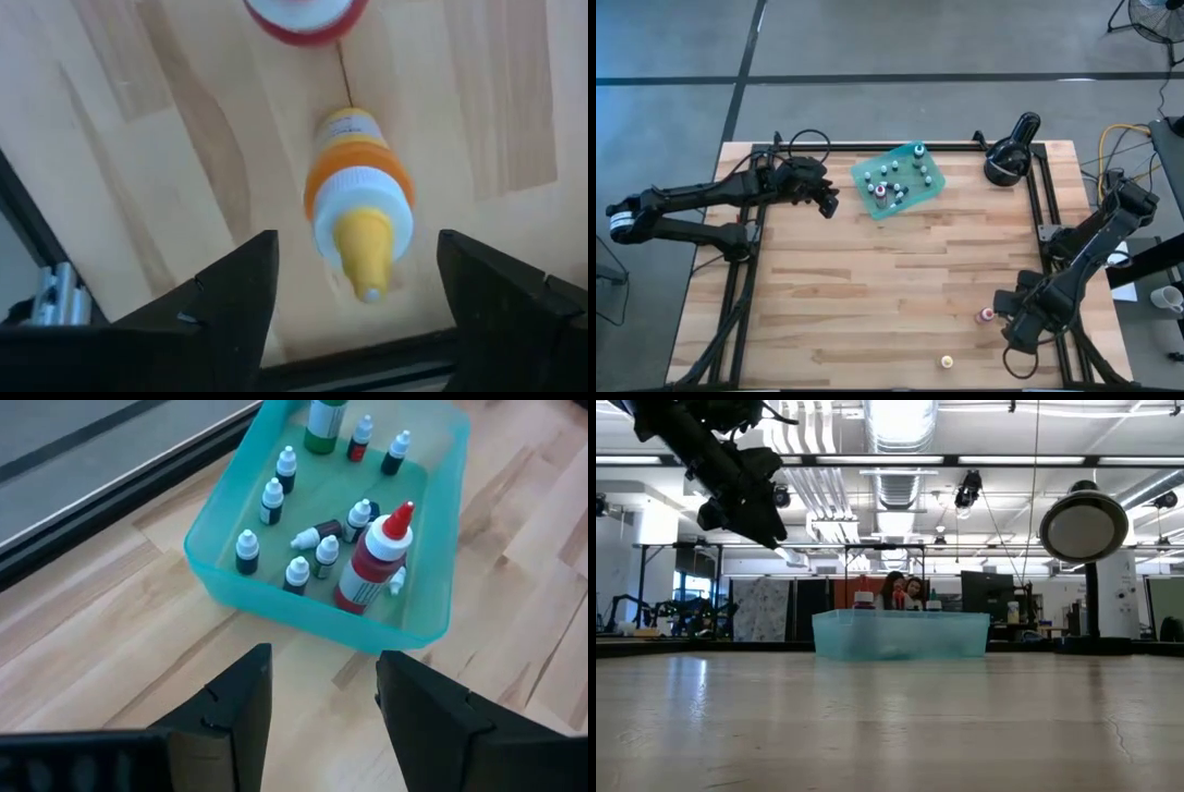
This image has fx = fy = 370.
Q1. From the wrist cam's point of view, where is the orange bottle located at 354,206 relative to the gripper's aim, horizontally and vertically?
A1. left by 0.2 inches; up by 0.7 inches

